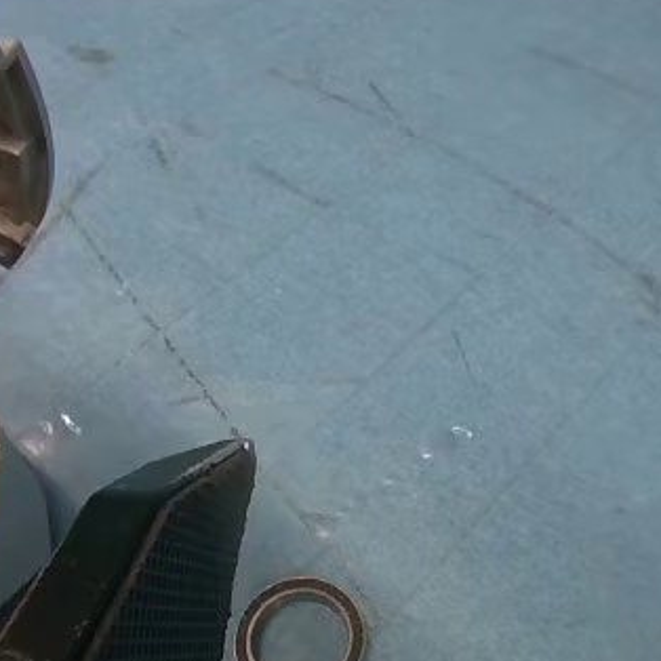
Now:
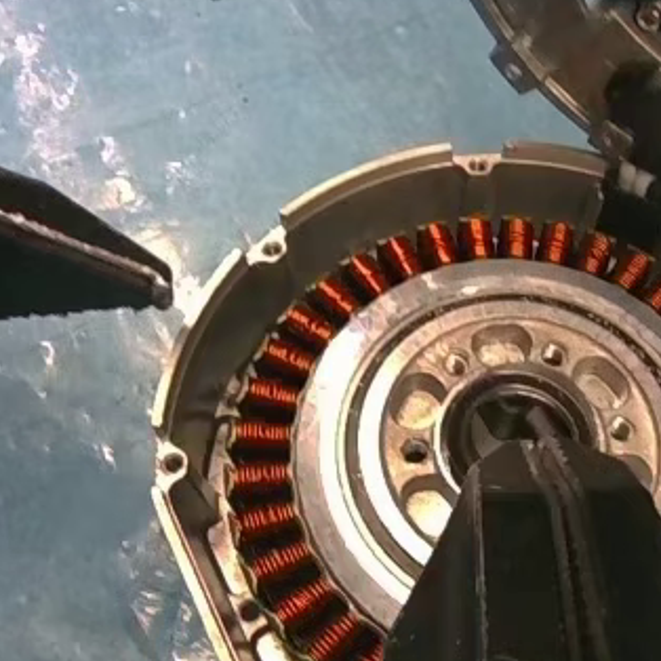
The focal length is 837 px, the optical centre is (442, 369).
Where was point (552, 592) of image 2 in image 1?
on the gripper
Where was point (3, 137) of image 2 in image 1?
out of view
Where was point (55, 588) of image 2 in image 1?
out of view
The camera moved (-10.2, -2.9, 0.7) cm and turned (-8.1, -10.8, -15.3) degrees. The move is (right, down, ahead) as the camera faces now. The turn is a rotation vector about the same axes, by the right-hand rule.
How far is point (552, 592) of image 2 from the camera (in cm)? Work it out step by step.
Match in image 1: it moves with the camera, so can't triangulate
Estimated depth: about 6.7 cm
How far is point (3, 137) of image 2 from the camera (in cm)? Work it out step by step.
Match in image 1: out of view, so can't triangulate
Estimated depth: about 16.4 cm
